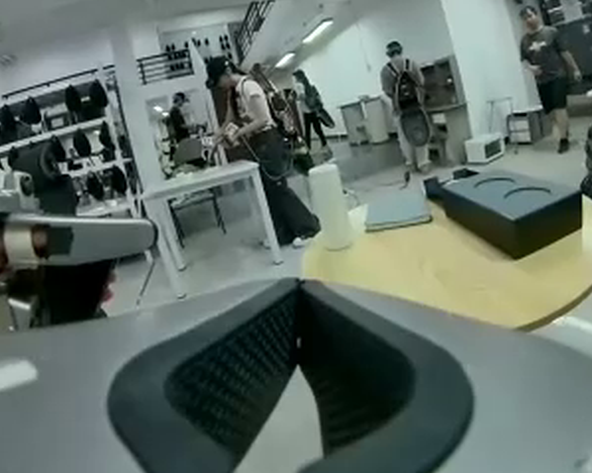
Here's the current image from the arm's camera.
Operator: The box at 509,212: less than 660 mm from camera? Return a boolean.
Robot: True
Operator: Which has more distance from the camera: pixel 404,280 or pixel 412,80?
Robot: Pixel 412,80.
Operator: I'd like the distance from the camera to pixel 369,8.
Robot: 3678 mm.
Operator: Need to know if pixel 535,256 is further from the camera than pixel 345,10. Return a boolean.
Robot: False
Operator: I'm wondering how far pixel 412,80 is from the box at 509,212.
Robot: 3106 mm.
